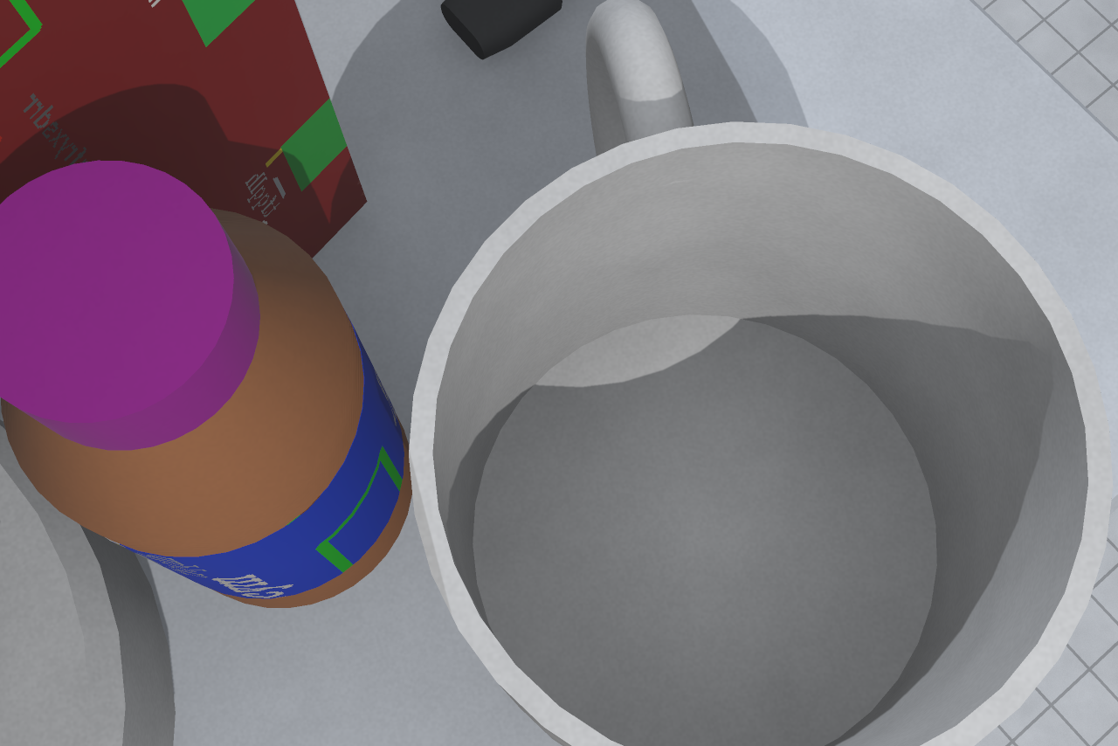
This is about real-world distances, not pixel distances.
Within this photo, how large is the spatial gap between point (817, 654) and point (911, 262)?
0.07 meters

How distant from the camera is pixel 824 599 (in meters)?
0.23

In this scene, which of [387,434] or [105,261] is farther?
[387,434]

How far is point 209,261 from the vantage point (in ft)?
0.48

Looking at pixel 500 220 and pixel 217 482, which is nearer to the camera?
pixel 217 482

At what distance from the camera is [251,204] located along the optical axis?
0.724 ft

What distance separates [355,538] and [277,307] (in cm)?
6.1

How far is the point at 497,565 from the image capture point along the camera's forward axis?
0.24 m

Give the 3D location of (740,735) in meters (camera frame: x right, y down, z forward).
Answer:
(0.031, 0.061, 0.229)

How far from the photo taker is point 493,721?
0.23m

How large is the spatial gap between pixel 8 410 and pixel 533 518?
97 mm

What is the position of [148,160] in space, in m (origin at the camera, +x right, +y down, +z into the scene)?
(-0.057, -0.029, 0.187)

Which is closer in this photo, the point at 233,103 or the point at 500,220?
the point at 233,103

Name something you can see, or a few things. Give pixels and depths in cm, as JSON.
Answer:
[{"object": "mug", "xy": [755, 438], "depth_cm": 24.3}]

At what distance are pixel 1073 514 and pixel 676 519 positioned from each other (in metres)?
0.08

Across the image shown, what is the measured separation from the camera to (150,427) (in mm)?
149

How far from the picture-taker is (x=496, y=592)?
236 millimetres

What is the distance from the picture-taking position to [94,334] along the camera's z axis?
0.476 ft
